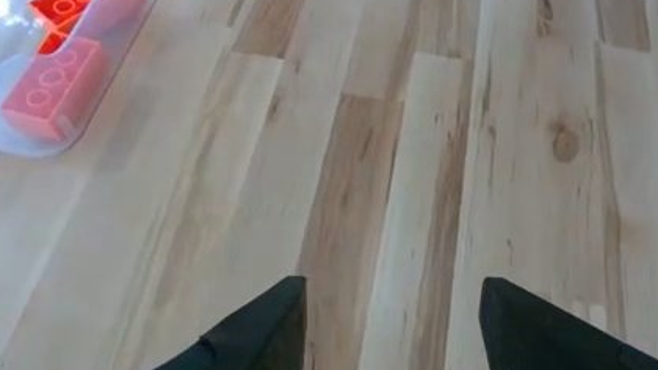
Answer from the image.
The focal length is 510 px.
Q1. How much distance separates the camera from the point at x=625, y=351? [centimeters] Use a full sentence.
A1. The point at x=625, y=351 lies at roughly 6.9 cm from the camera.

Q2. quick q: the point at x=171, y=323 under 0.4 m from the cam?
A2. yep

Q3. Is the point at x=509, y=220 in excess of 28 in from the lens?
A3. nope

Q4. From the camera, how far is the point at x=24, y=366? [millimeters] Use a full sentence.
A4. The distance from the camera to the point at x=24, y=366 is 250 mm.

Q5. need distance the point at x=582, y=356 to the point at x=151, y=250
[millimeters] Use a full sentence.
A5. Measured point to point, the point at x=582, y=356 and the point at x=151, y=250 are 252 mm apart.

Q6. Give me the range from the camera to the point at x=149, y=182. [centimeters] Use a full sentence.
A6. Measured from the camera, the point at x=149, y=182 is 30.4 cm away.

